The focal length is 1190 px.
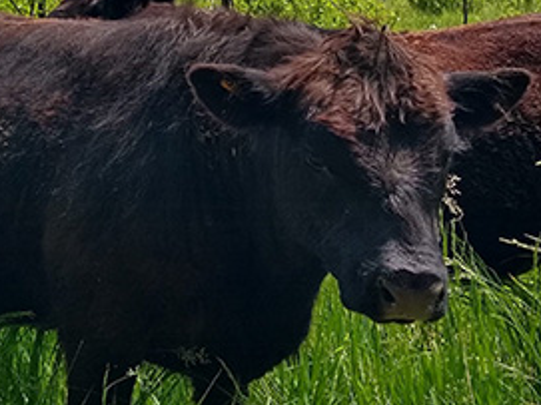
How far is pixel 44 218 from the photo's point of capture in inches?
147

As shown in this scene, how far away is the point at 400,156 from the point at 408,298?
451 mm

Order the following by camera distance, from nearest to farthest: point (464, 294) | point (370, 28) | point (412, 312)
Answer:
point (412, 312) < point (370, 28) < point (464, 294)

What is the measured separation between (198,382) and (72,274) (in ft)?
1.83

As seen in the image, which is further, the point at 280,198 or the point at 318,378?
the point at 318,378

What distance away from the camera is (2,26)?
13.9 feet

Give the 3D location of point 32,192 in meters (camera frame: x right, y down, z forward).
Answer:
(-0.76, -0.03, 3.77)

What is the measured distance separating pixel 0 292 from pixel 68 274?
0.44 meters

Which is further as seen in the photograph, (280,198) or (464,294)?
(464,294)

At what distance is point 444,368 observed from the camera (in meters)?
3.77

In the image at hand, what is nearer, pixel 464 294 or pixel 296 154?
pixel 296 154

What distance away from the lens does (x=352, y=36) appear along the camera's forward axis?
3470 mm

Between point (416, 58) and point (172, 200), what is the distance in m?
0.84

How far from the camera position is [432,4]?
32.7 m

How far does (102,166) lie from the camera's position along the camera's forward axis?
11.8ft

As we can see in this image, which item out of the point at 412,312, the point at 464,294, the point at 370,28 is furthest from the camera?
the point at 464,294

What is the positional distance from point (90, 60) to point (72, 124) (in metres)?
0.26

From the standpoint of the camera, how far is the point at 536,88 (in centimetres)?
539

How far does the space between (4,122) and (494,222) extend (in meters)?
2.39

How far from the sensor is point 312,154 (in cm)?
328

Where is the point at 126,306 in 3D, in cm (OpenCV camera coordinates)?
(-42, 30, 346)

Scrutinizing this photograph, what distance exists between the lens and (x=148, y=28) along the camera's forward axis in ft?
12.9

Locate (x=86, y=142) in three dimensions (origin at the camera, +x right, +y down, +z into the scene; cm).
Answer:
(-58, -19, 371)
